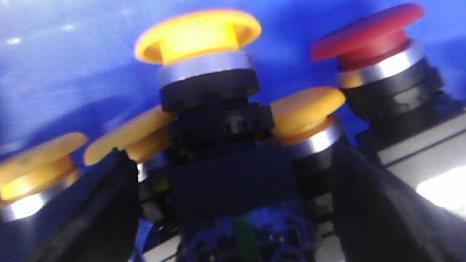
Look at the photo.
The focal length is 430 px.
Operator: In a pixel editor, which arrow, left or right, would you hold to drag a marker placed on the yellow button @ (197,34) over to the red button @ (374,38)?
Robot: right
Operator: Suppose the arm on whichever side of the frame is closer handles the red button @ (374,38). Is that the right-side arm?
Robot: yes
